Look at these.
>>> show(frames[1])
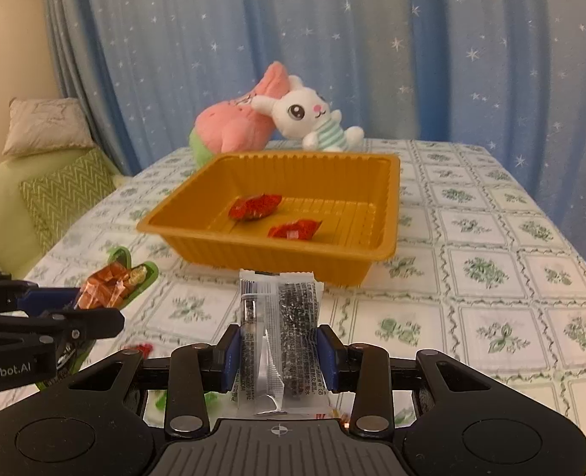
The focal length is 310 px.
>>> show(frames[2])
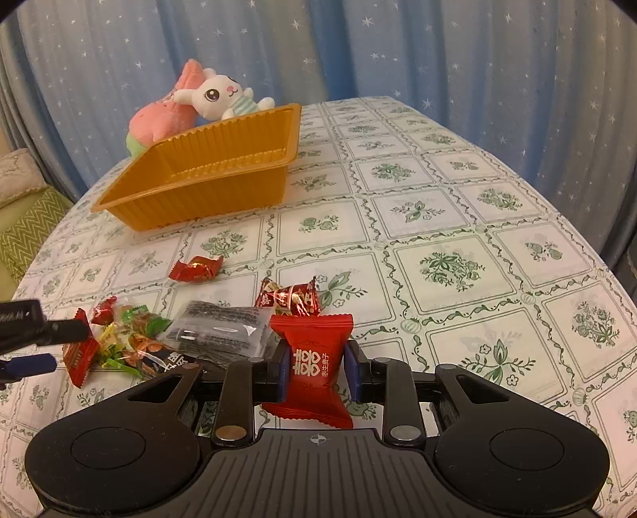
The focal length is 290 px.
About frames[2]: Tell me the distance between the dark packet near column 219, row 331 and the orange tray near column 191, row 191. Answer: 177mm.
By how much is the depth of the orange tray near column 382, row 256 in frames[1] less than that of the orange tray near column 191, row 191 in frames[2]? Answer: 47mm.
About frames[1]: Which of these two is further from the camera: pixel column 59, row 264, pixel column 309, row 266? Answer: Pixel column 59, row 264.
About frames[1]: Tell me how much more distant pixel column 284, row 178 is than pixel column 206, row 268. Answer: 94mm.
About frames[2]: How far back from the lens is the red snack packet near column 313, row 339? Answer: 135mm.
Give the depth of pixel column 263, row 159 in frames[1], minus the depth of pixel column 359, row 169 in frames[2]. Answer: 90mm.
